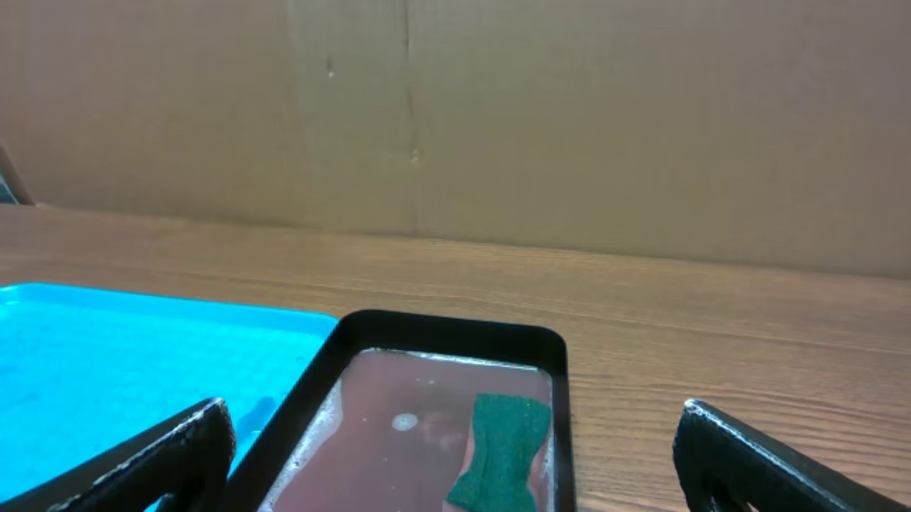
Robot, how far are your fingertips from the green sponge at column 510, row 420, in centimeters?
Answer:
26.2
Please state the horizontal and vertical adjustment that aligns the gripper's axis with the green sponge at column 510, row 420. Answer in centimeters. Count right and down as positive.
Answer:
[4.2, 18.0]
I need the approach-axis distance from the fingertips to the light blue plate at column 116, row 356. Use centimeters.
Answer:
25.8
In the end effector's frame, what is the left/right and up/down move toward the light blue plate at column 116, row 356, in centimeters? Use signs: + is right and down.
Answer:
[-30.0, 18.0]
